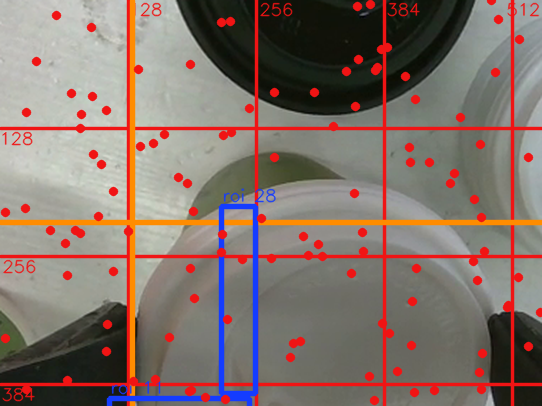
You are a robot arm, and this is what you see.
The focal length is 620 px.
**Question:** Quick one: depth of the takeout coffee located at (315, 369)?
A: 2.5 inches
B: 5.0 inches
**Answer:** B

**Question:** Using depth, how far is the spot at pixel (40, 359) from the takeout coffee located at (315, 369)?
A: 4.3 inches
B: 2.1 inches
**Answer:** B

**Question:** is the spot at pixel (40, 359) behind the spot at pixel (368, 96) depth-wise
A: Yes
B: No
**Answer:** B

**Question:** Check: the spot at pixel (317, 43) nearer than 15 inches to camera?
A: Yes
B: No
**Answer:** A

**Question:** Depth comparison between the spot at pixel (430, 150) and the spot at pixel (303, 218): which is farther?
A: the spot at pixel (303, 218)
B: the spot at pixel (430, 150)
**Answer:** B

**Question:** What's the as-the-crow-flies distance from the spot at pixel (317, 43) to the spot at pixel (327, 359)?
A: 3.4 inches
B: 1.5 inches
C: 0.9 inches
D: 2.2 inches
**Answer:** A

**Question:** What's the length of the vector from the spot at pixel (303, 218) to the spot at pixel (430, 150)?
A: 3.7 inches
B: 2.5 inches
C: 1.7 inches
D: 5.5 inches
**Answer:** D

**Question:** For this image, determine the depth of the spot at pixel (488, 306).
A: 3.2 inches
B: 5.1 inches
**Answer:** B

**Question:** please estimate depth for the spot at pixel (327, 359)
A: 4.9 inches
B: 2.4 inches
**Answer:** A

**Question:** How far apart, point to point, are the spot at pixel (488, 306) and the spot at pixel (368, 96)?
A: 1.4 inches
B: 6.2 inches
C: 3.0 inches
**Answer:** C

